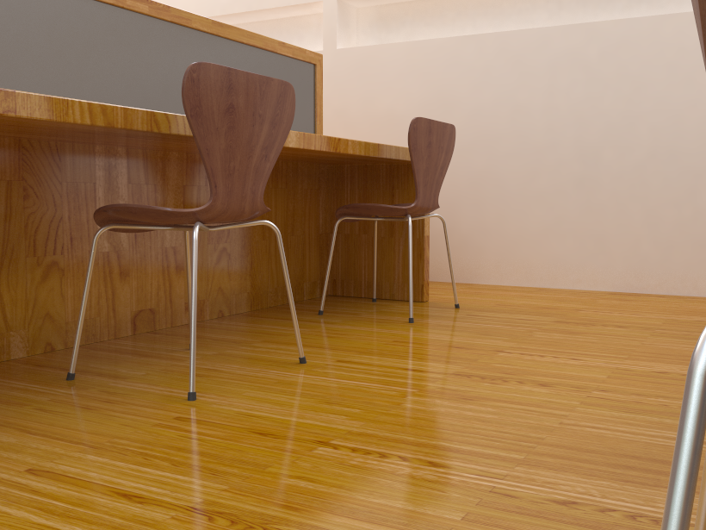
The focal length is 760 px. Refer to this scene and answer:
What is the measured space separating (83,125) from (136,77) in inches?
32.4

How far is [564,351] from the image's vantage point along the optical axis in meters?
2.06

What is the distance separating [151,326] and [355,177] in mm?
1157

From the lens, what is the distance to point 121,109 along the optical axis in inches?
65.1

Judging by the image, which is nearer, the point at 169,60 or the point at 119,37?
the point at 119,37

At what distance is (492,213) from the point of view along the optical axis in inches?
145

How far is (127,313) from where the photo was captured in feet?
7.53

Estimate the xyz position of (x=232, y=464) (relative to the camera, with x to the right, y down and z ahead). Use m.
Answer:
(-0.19, 0.31, 1.18)

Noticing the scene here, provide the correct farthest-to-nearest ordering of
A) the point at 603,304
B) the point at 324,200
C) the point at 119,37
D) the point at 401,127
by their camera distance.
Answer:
1. the point at 401,127
2. the point at 324,200
3. the point at 603,304
4. the point at 119,37

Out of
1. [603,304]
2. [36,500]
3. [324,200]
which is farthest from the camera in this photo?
[324,200]

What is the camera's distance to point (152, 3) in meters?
2.38

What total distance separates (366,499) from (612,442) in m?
0.49

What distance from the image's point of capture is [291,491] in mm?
1071

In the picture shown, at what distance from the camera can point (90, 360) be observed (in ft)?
6.40

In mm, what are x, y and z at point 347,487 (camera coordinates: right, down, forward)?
(-8, 316, 1085)

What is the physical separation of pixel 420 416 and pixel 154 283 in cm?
123

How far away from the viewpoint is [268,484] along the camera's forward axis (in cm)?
110

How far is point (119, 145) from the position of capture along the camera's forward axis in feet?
7.04

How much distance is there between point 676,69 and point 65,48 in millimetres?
2457

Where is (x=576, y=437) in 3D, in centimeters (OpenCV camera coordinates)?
(39, 30, 131)

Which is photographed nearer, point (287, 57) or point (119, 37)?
point (119, 37)

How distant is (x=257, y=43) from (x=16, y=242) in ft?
4.16

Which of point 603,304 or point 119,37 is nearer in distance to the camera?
point 119,37
